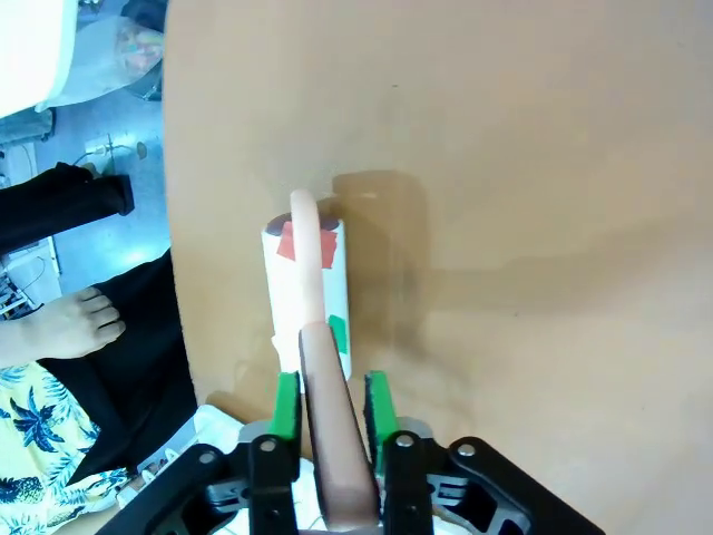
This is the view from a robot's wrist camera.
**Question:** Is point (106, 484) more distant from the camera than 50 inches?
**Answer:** No.

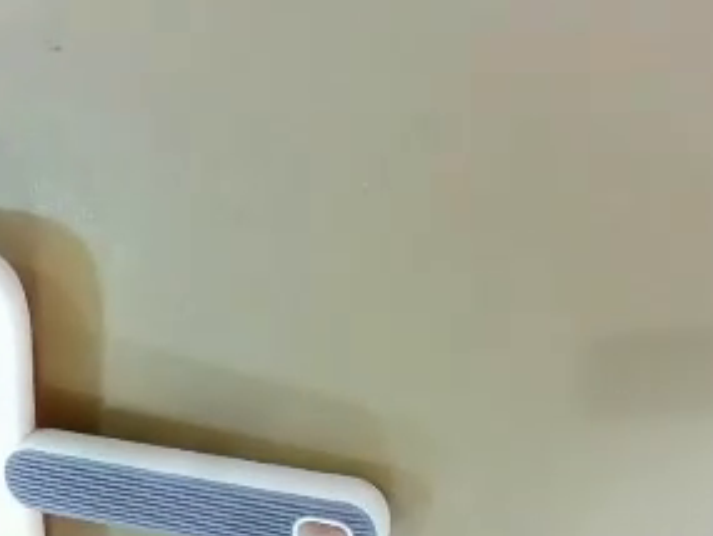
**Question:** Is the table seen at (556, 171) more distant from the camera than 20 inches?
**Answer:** No.

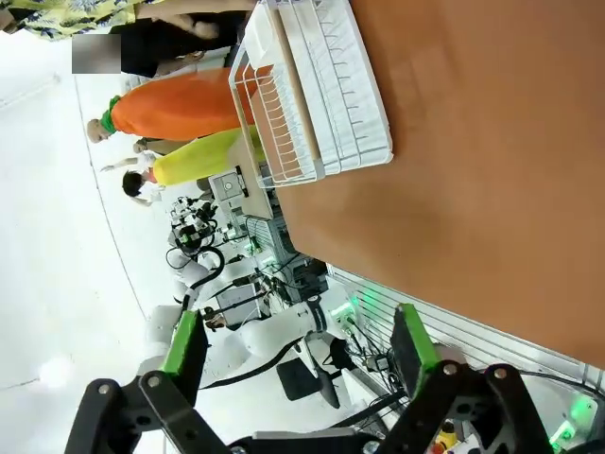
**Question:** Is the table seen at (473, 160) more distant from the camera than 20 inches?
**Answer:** No.

